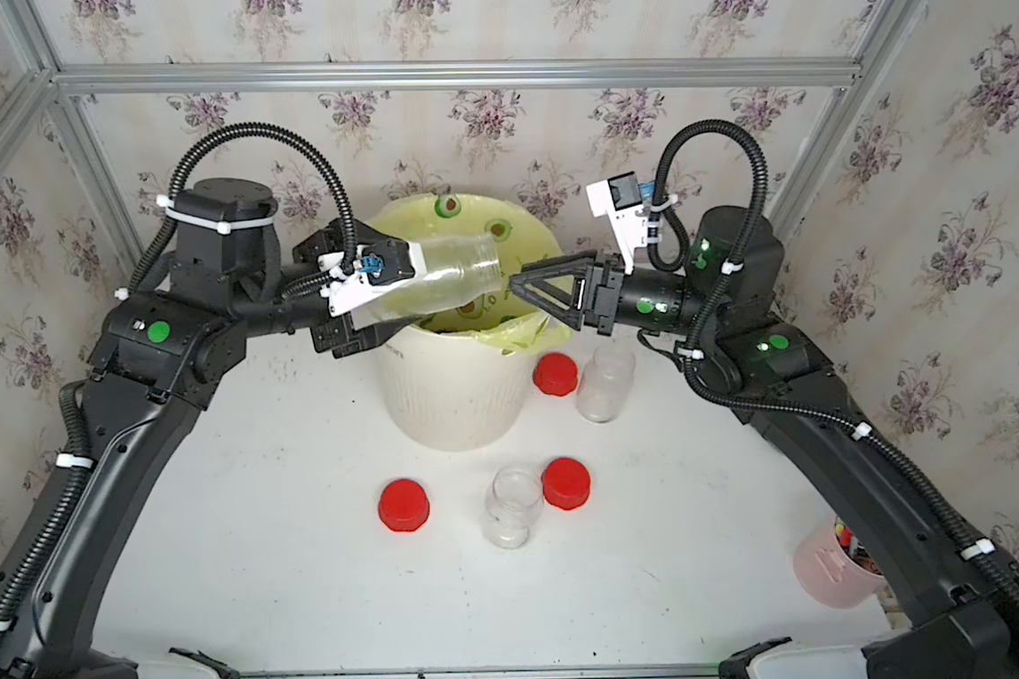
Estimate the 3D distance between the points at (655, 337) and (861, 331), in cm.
61.3
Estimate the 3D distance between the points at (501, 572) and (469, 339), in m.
0.346
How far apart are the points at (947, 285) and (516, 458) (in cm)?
61.9
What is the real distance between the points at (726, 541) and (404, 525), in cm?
44.7
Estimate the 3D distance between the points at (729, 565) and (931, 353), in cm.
39.8
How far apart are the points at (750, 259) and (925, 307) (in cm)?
57.2
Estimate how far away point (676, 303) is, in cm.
60.1
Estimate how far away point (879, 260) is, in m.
0.986
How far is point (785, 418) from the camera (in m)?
0.506
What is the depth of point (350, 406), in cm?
103.5
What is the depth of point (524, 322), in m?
0.751
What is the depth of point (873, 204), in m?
0.993
